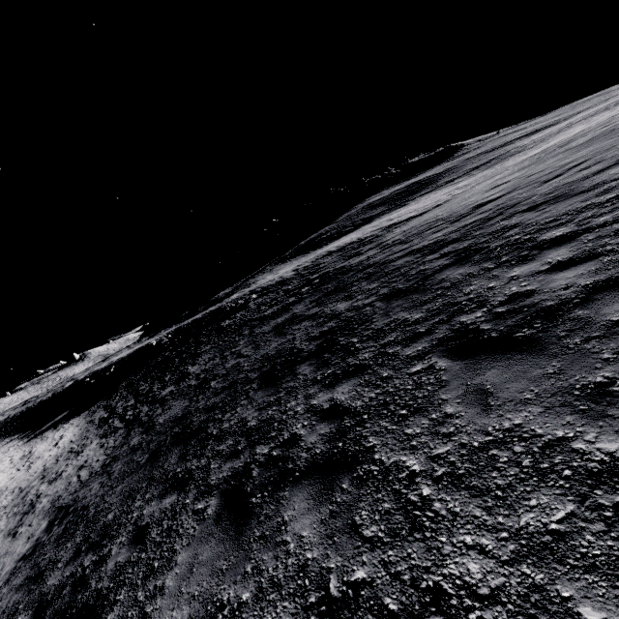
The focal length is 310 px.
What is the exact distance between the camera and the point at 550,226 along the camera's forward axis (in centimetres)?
616

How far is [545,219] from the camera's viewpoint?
669 centimetres

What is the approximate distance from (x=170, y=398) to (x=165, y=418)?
2.63 m

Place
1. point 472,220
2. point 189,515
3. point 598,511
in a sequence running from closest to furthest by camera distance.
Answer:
point 598,511, point 189,515, point 472,220

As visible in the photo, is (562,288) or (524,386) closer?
(524,386)

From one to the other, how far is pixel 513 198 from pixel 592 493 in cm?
1011

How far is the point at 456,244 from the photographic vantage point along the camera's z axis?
8.91 metres

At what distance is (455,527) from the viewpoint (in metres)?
2.40

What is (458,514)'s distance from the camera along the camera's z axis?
247 centimetres

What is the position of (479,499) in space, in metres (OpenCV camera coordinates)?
(1.35, 1.52, 2.47)

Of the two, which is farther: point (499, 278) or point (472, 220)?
point (472, 220)

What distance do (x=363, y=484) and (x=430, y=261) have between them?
7022 mm

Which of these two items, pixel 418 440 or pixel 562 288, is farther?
pixel 562 288

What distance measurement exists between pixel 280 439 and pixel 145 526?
10.0ft

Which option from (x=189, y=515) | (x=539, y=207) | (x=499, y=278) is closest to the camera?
(x=189, y=515)

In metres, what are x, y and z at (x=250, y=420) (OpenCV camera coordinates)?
(-1.31, 2.48, 6.94)

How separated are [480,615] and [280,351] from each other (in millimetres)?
8726

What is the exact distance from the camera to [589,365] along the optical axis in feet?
9.46

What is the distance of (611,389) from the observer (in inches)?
101

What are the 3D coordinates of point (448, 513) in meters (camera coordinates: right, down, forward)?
(1.13, 1.66, 2.53)

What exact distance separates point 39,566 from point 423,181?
55365 millimetres

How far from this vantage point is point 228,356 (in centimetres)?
1503

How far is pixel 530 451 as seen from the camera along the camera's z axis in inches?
100
